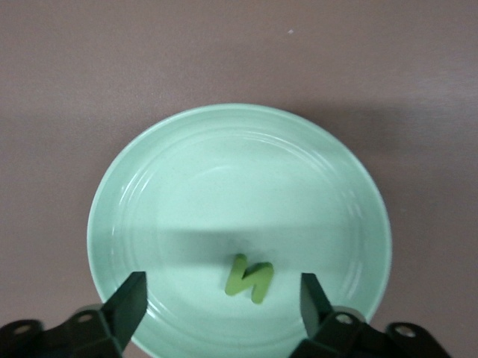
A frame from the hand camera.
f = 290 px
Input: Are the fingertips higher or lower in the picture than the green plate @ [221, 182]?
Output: Lower.
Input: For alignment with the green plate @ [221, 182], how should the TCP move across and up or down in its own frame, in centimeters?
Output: Left 0.4 cm, then up 5.9 cm.
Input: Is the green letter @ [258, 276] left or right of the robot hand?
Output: Right.
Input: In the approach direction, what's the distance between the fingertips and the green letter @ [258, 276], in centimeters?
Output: 4.3 cm.
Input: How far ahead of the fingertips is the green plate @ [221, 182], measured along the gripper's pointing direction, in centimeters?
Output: 4.3 cm.
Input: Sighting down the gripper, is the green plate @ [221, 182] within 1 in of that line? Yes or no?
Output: No.
